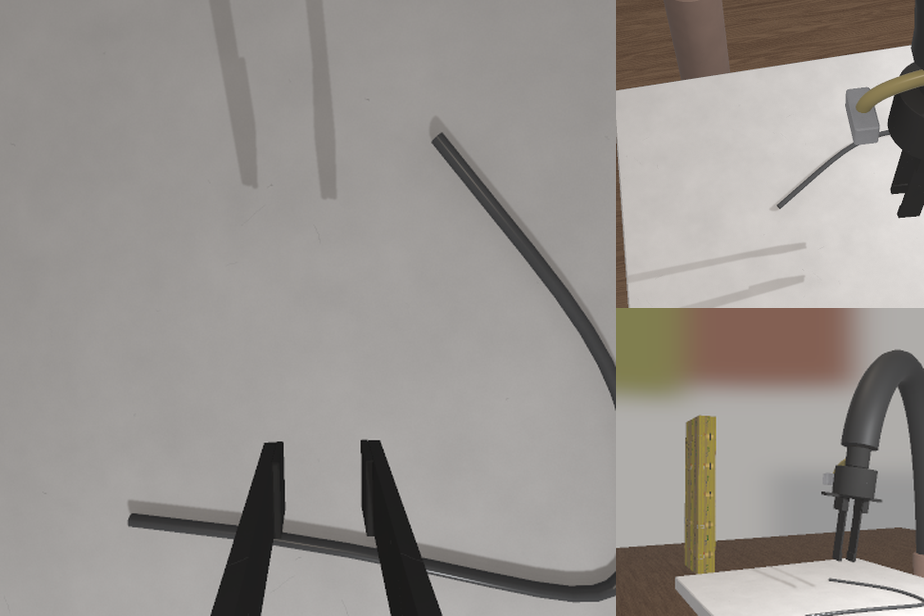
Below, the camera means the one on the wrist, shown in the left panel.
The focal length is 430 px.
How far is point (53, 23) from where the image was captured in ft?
0.779

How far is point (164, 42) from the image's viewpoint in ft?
0.748

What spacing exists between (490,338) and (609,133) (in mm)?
109

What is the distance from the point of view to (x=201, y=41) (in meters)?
0.225

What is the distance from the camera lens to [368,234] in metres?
0.215

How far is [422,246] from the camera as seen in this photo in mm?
211

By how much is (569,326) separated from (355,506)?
139mm

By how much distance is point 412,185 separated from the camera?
0.692 ft

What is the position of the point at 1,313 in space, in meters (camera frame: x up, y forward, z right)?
(-0.003, 0.248, -0.171)

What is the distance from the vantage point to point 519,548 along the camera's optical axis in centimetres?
20.9

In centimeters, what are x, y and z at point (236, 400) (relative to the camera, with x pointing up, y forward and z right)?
(-4.9, 22.8, -3.7)

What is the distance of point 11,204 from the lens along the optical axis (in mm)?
245

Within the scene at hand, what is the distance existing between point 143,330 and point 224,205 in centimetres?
8.0

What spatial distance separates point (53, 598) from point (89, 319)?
160 millimetres

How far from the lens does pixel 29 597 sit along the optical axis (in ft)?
0.823

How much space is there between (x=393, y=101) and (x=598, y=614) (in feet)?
0.882

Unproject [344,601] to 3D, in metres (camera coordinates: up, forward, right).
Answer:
(-0.152, 0.223, 0.019)
